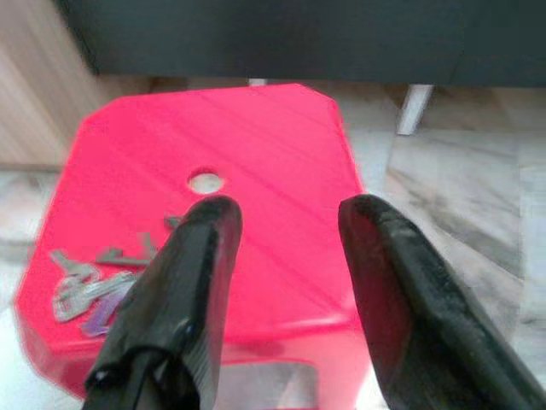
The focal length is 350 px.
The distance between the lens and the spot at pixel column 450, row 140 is 93.8cm.
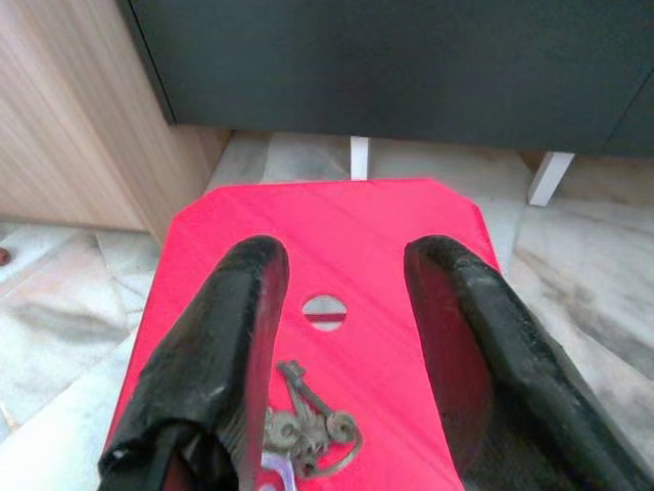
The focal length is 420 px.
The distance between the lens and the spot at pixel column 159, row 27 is 65.0cm.
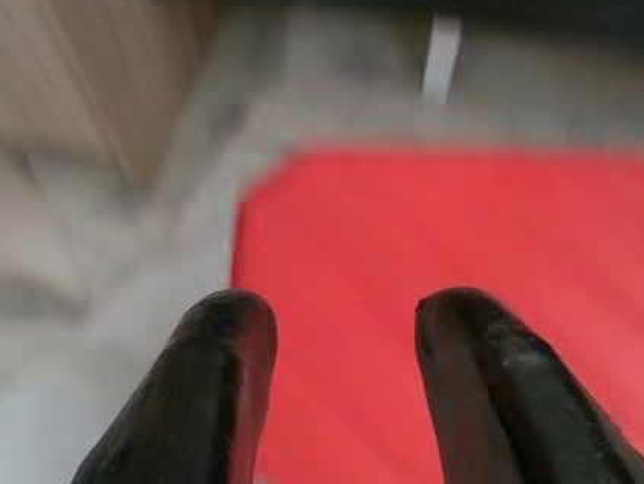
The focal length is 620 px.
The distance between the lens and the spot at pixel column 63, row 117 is 74.9cm.
